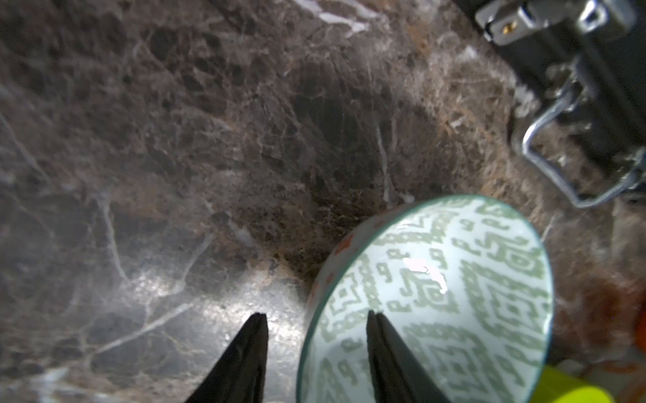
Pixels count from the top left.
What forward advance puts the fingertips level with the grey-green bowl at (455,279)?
31 mm
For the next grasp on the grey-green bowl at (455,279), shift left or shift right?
right
